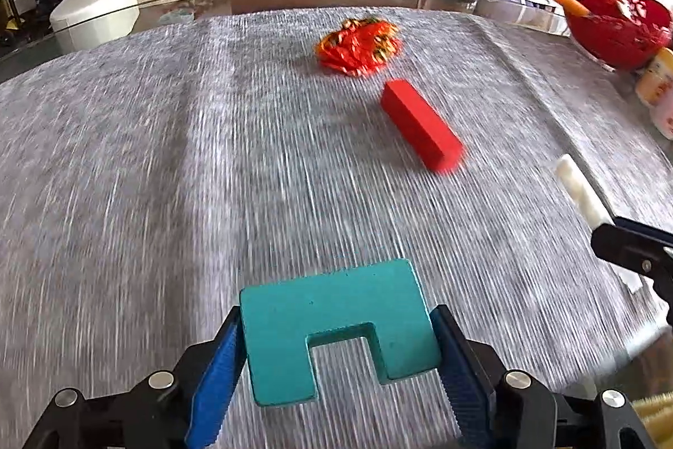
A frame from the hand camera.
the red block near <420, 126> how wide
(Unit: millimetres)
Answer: 30 mm.
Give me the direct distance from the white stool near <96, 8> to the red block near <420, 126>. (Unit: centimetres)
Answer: 111.4 cm.
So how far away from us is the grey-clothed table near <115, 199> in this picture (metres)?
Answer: 0.188 m.
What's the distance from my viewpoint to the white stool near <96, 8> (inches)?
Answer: 27.8 in.
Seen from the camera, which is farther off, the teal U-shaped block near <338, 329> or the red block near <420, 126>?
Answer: The red block.
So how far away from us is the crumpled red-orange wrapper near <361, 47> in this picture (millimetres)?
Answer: 252 mm.
